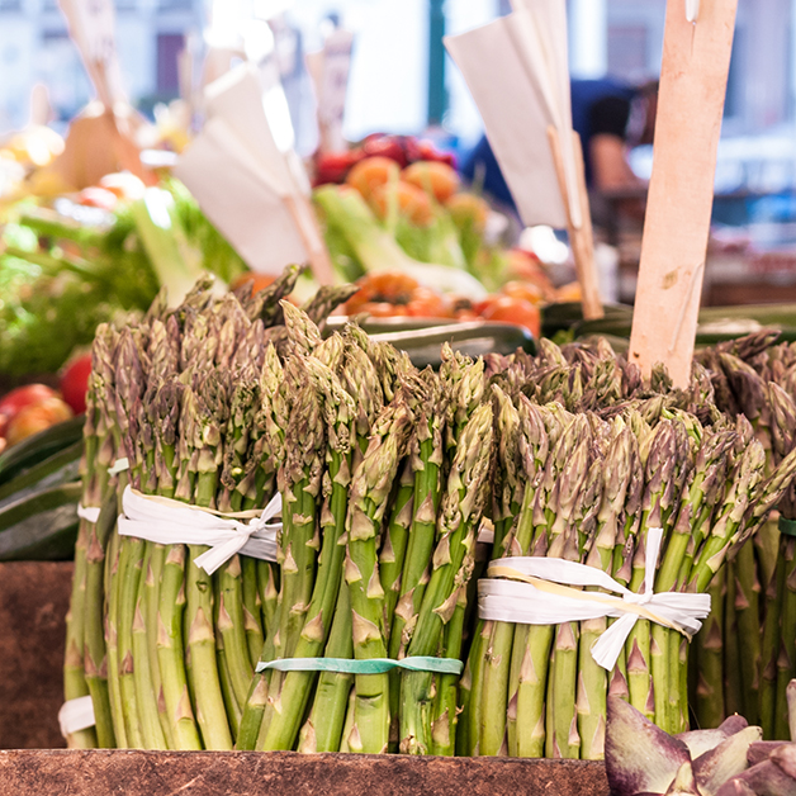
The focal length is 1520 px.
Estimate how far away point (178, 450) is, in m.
0.631
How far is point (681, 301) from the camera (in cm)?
66.6
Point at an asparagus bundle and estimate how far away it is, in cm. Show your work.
Position in the image: (161, 590)
Edge pixels: (152, 744), (198, 288)
Apparent size = √((198 - 152)² + (744 - 288)²) = 458 px
Actual size ≈ 19.2 cm
Depth = focal length · actual size / apparent size = 1520 · 19.2 / 458 = 63.7 cm
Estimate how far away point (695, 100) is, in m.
0.654
